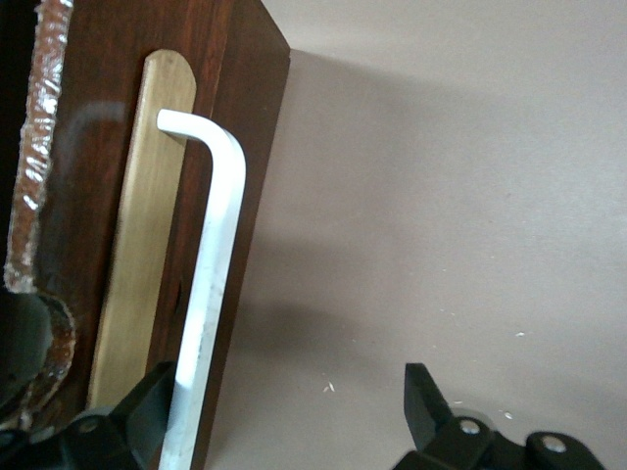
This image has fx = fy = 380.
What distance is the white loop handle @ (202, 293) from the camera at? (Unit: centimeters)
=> About 12.7 cm.
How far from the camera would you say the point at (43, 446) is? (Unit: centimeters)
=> About 10.2 cm.
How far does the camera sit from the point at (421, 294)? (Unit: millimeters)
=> About 261 mm.
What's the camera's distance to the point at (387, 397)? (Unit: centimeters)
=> About 26.8 cm.
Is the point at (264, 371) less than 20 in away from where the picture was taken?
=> Yep.
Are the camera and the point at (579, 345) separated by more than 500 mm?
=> Nope.
